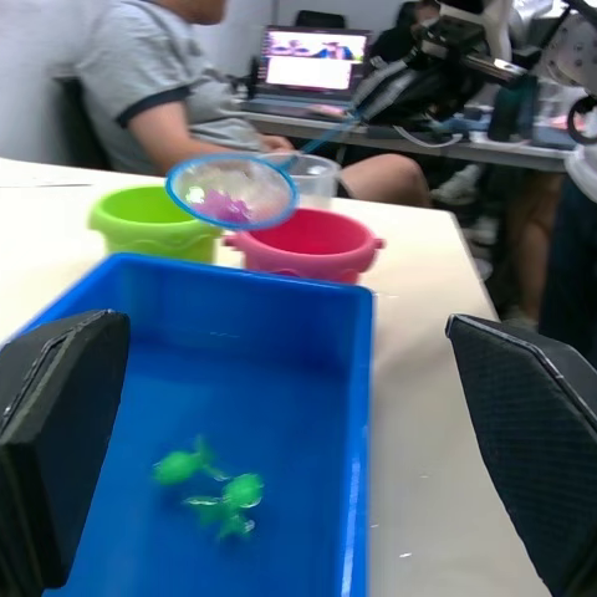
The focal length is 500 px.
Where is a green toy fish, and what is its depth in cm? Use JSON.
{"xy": [178, 467], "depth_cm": 26.1}
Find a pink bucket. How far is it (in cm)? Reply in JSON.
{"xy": [322, 245], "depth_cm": 45.1}
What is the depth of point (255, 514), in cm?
25.0
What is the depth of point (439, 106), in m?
0.366
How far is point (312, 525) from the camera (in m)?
0.247
